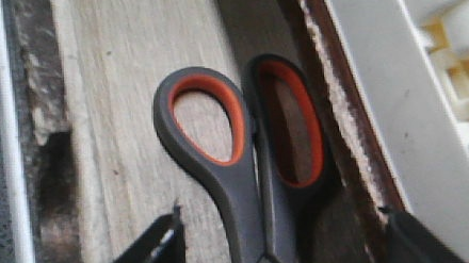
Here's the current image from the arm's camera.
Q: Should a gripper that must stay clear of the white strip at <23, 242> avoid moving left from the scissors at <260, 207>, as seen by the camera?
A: Yes
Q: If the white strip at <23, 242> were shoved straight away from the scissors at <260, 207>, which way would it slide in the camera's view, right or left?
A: Left
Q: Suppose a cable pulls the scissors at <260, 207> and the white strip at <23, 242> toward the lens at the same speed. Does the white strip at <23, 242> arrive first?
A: Yes
